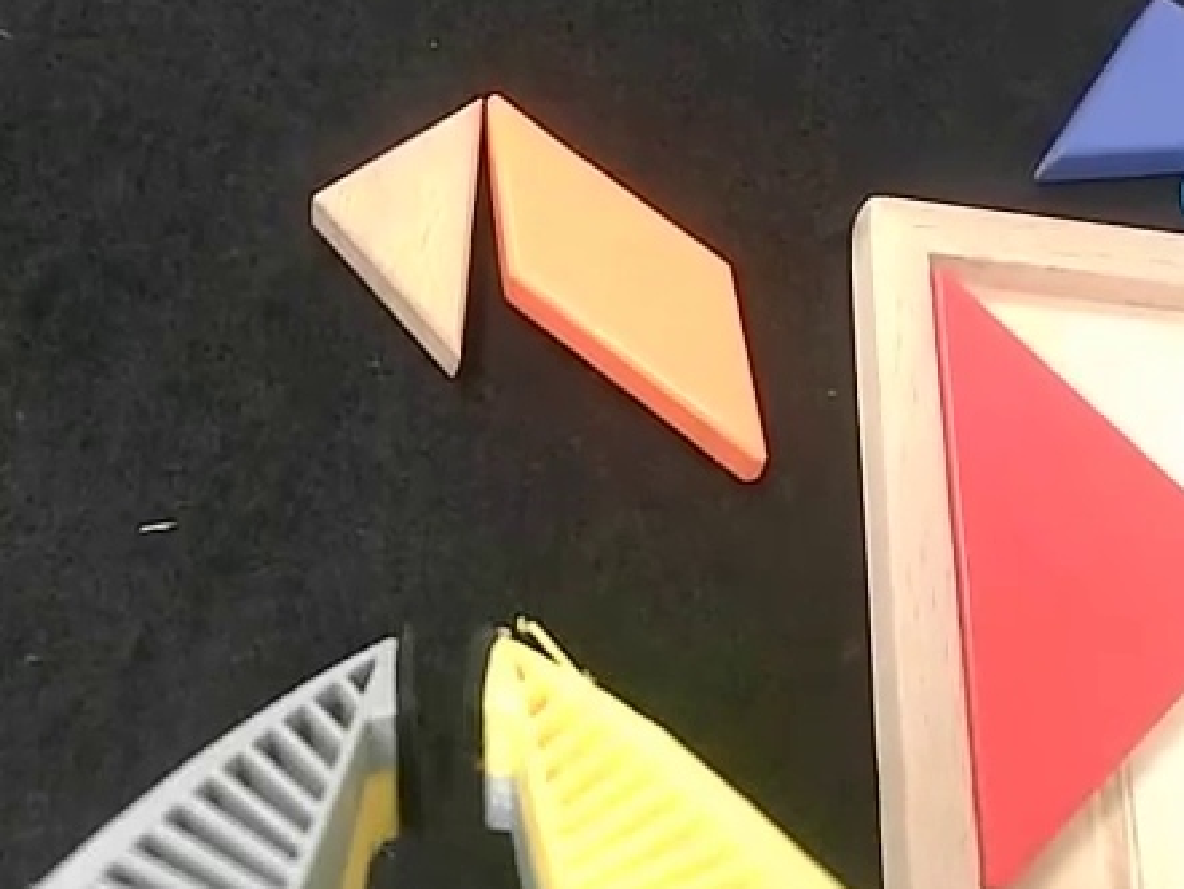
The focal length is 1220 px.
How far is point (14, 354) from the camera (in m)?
0.181
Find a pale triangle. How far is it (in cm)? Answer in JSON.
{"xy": [411, 231], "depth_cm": 18.9}
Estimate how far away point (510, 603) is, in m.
0.174
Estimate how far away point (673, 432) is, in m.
0.187
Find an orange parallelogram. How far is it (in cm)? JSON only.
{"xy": [628, 311], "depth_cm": 18.4}
